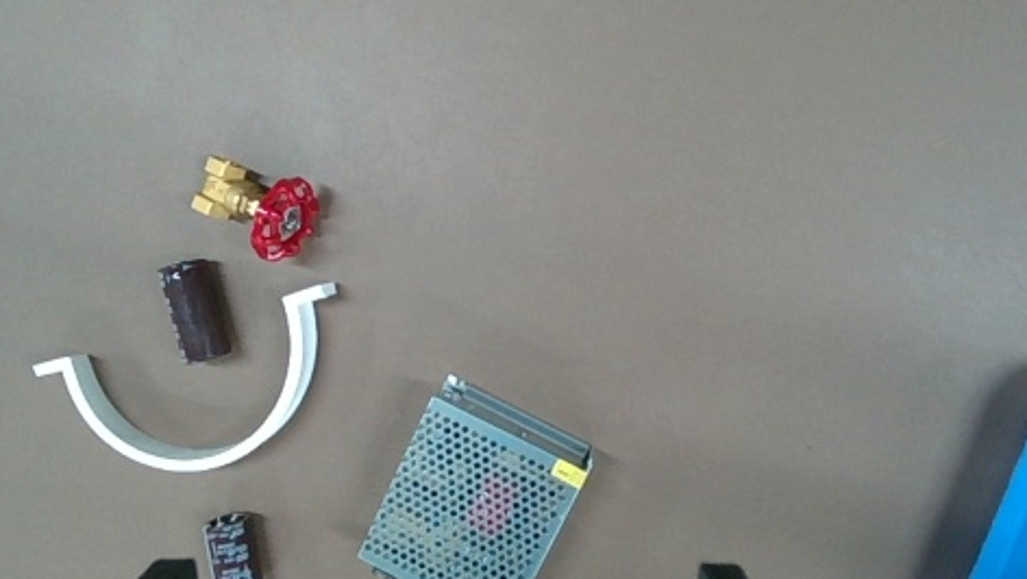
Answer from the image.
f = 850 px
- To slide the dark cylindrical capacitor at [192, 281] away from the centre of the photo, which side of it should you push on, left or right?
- Right.
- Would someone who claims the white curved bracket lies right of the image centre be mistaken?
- Yes.
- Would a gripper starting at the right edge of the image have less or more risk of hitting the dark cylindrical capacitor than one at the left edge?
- Less.
